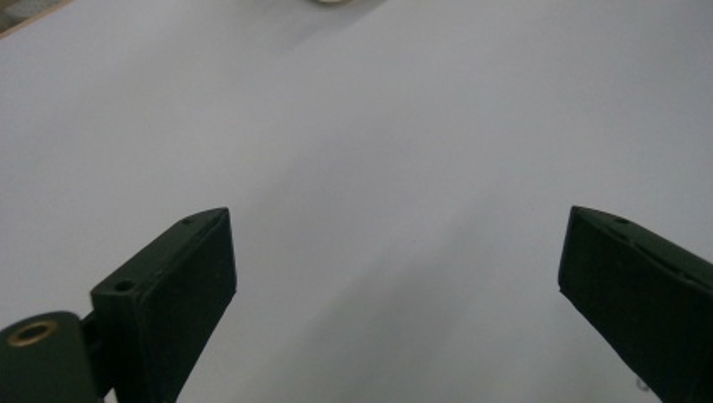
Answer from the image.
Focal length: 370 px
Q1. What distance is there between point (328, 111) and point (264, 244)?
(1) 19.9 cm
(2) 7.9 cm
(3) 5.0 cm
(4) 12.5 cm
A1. 2

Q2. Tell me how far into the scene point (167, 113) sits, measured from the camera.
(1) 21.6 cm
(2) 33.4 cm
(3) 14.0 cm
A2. 1

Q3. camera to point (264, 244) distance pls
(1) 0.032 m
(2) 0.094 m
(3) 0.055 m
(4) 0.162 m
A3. 4

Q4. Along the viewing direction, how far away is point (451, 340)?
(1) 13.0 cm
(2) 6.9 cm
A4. 1

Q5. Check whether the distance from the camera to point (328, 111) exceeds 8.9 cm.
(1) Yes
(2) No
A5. 1

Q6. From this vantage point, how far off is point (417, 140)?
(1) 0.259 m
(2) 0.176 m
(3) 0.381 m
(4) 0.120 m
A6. 2

